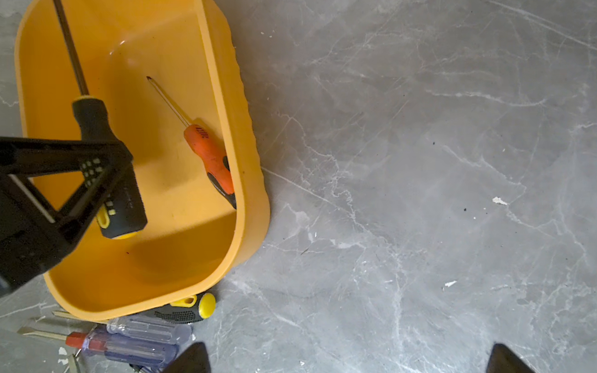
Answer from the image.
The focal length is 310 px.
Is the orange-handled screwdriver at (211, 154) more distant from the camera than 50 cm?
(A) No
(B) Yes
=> A
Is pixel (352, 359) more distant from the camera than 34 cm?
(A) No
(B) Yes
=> A
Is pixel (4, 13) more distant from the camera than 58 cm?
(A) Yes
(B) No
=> B
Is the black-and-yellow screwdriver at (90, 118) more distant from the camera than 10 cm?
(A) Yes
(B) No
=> A
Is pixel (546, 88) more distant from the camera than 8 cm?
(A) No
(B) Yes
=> B
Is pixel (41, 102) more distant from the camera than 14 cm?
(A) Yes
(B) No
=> A
